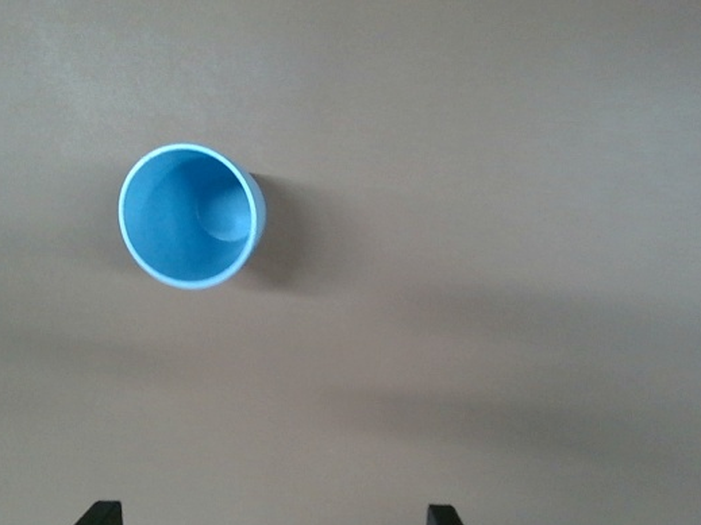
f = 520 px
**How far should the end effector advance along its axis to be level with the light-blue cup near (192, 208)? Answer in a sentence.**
The forward offset of the light-blue cup near (192, 208) from the gripper's fingertips along the tool axis is 9.3in.

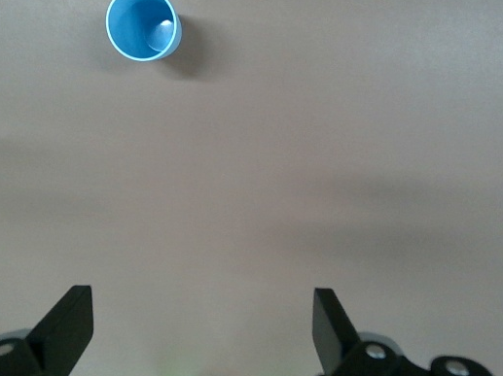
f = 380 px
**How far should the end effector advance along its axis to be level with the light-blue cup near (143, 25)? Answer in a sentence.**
The forward offset of the light-blue cup near (143, 25) from the gripper's fingertips along the tool axis is 14.4in.

